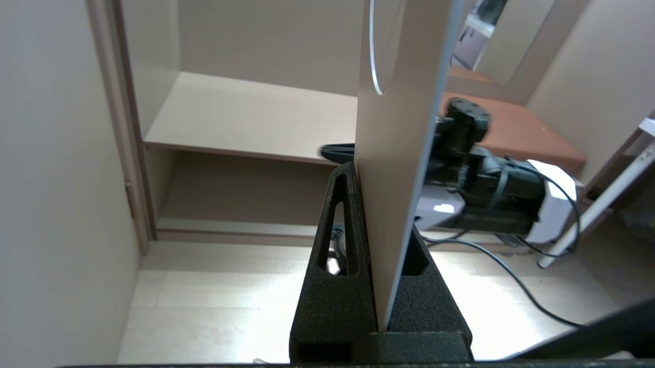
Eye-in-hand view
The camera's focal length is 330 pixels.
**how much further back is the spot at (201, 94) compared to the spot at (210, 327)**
6 in

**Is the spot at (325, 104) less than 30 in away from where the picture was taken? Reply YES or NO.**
NO

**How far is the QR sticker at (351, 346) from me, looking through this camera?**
not in this picture

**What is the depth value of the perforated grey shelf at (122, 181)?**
perforated grey shelf not found

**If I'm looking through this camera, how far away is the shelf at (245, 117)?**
41 in

